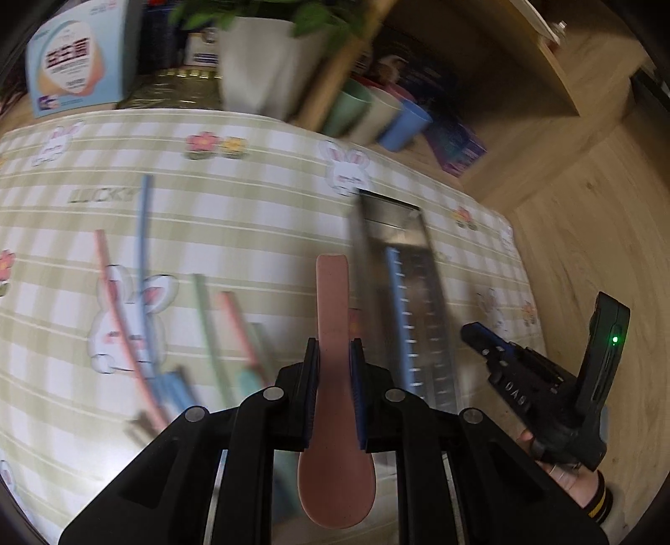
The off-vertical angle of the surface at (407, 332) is 86°.
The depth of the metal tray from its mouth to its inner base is 1.5 inches.
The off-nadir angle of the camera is 36°.
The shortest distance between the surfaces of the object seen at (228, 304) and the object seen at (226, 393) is 0.3 inches.
